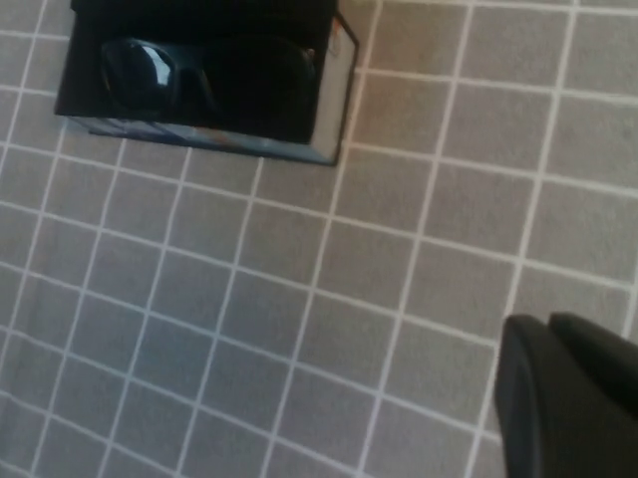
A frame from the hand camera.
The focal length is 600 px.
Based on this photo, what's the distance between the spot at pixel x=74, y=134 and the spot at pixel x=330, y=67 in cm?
18.3cm

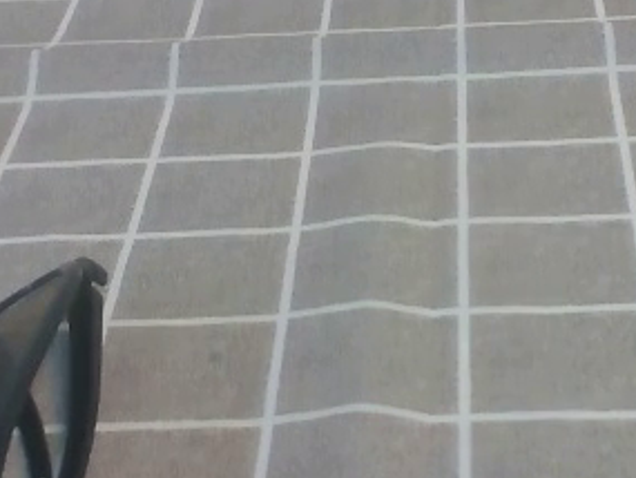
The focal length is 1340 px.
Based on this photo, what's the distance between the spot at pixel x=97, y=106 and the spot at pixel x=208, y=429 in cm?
16.6cm

